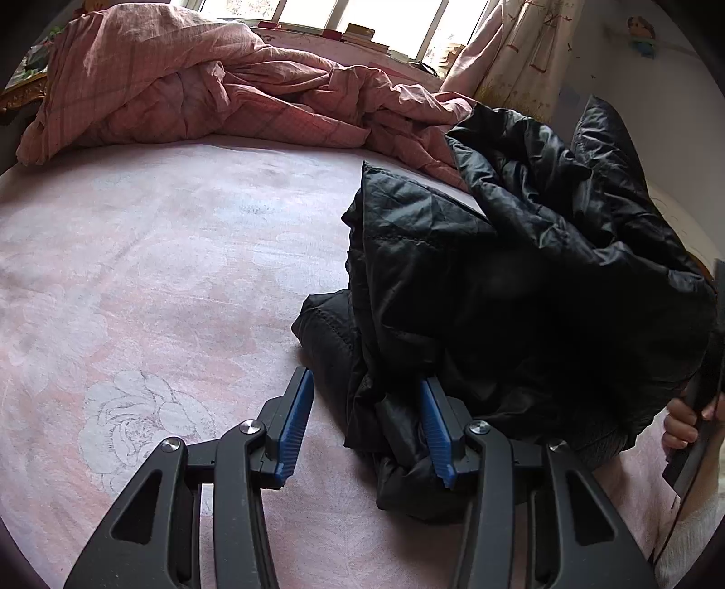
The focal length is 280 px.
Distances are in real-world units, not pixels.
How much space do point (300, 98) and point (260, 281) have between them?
0.536 m

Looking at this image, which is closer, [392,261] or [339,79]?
[392,261]

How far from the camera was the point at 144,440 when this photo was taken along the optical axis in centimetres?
8.4

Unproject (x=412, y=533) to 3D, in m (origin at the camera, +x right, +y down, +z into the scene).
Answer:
(0.024, 0.108, 0.096)

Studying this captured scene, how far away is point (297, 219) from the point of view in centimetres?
26.7

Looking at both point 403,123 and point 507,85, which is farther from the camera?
point 507,85

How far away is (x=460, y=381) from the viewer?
10.2 centimetres

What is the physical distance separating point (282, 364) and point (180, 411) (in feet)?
0.201

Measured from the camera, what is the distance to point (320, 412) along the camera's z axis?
5.13 inches

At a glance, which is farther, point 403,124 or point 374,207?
point 403,124

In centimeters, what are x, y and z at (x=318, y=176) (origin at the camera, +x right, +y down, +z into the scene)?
(-6.2, -18.4, 37.6)

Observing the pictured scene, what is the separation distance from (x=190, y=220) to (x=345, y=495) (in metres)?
0.236

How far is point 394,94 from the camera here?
0.526 meters

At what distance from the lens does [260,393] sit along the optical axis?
128mm

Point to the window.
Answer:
(385,17)

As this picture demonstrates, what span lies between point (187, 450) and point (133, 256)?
0.534 ft

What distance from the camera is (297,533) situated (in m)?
0.083

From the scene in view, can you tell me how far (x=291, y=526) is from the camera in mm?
85
